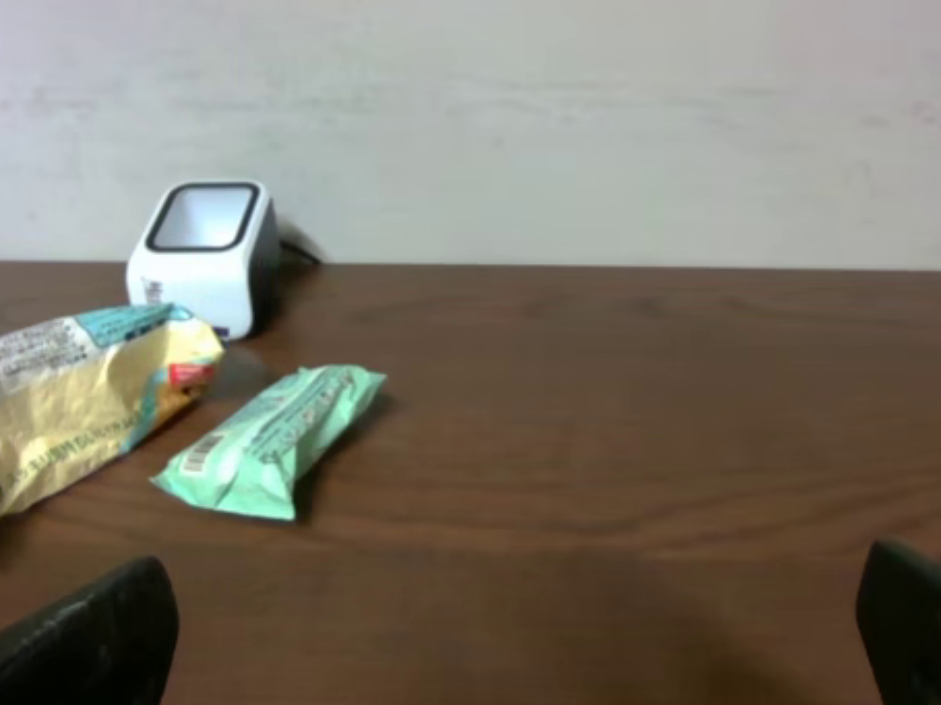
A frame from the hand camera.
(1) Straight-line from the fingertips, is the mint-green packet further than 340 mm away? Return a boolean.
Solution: false
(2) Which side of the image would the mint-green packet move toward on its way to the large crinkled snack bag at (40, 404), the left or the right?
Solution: left
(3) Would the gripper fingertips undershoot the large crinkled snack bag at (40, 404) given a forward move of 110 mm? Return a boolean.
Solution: true
